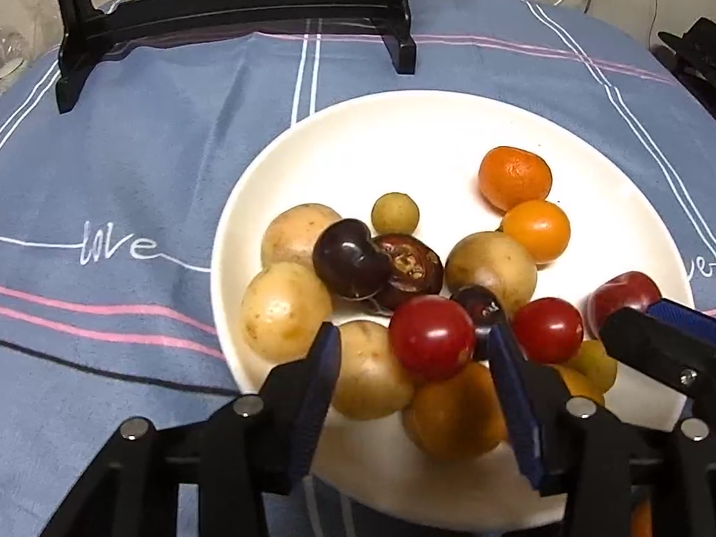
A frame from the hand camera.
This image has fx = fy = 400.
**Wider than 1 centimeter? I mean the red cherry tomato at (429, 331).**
yes

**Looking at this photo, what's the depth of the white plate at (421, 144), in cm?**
about 25.5 centimeters

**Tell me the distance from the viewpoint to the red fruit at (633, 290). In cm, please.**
about 17.1 centimeters

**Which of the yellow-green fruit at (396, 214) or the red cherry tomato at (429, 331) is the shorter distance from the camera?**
the red cherry tomato

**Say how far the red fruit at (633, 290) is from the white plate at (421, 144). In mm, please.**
about 156 millimeters

